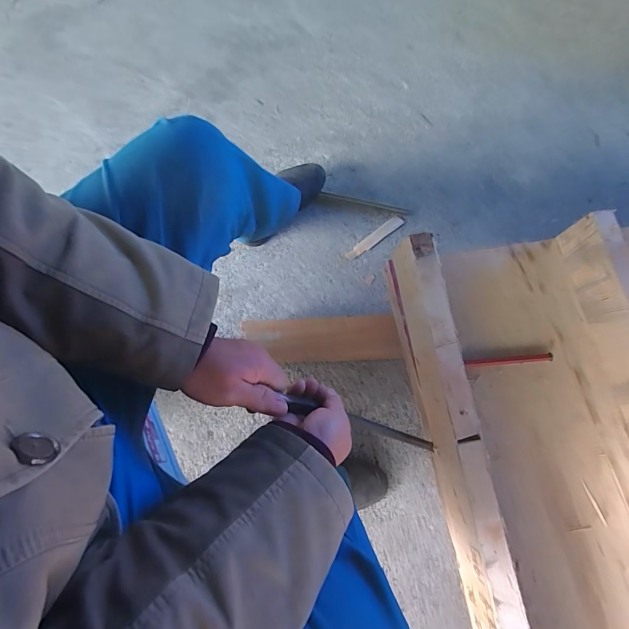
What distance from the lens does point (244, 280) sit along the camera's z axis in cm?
87.3

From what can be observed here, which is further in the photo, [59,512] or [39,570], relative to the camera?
[59,512]

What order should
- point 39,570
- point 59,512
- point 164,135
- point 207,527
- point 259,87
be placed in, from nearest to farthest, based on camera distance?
point 39,570
point 59,512
point 207,527
point 164,135
point 259,87

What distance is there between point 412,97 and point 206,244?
3.178ft

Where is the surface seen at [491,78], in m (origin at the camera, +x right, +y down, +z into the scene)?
(0.557, -0.743, 1.153)

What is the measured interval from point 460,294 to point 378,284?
0.720 feet

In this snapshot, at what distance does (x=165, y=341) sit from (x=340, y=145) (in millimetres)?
887

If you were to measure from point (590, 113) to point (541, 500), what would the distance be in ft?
3.759

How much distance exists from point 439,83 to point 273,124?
53.7 cm

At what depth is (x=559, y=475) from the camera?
0.633m

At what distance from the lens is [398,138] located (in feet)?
3.408

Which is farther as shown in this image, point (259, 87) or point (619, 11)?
point (619, 11)

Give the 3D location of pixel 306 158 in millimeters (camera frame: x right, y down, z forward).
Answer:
(-21, -430, 1011)

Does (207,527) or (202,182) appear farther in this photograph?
(202,182)

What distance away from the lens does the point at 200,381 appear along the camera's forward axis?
0.335 metres

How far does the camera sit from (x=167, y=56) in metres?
1.129

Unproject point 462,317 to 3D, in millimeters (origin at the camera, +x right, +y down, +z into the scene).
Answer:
(280, 5, 693)

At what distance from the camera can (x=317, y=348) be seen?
74.7cm

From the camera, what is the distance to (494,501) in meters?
0.515

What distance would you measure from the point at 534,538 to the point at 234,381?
0.598 meters

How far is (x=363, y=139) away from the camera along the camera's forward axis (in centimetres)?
103.2

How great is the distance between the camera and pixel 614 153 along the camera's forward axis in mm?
1052

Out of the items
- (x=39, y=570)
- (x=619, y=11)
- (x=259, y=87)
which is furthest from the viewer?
(x=619, y=11)
